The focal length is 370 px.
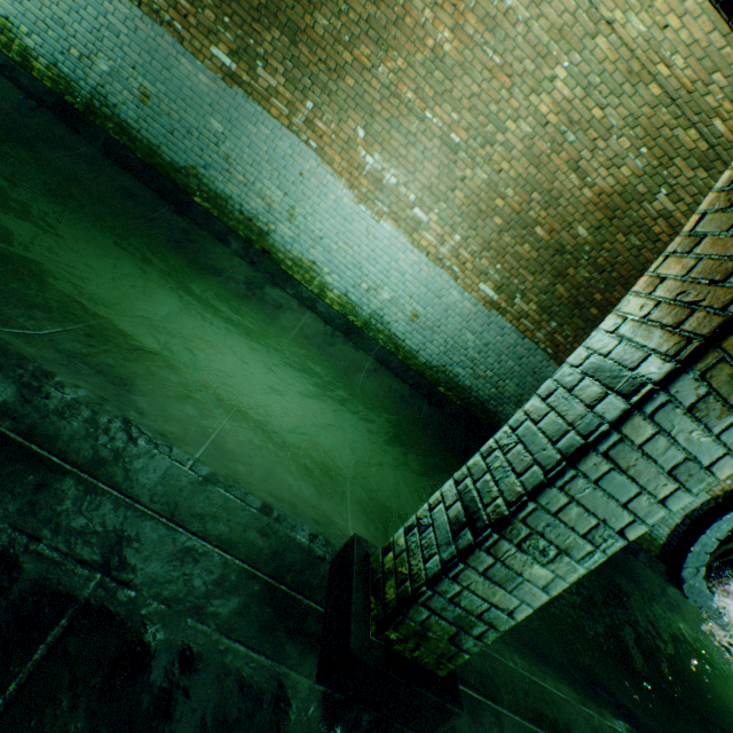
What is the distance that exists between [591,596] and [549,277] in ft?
16.4

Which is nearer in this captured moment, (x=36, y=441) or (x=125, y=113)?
(x=36, y=441)

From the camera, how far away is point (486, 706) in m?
2.00

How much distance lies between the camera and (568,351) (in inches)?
248

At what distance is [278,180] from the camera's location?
18.0ft

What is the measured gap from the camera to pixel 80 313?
9.34 ft

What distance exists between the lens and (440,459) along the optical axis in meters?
5.58

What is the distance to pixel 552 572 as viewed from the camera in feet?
4.70

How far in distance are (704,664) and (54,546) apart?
1037 centimetres

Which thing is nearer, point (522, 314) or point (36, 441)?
point (36, 441)

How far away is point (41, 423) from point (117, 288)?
2.59 meters

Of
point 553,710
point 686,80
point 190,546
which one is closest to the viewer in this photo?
point 190,546

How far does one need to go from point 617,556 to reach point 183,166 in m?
10.4

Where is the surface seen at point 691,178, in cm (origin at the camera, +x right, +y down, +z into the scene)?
(368, -214, 416)

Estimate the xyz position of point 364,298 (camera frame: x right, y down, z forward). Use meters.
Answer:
(-0.03, -1.13, 6.06)

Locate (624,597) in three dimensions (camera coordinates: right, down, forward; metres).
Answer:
(4.45, 3.98, 6.32)

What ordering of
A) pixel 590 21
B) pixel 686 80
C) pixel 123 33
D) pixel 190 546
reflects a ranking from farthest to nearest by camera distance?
1. pixel 123 33
2. pixel 590 21
3. pixel 686 80
4. pixel 190 546

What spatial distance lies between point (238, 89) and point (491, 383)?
5944 millimetres

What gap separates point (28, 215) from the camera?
3.65 metres

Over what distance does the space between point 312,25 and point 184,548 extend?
6.01 meters

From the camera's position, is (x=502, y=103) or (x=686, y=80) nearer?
(x=686, y=80)

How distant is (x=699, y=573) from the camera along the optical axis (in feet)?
25.0

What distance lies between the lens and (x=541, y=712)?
7.33ft
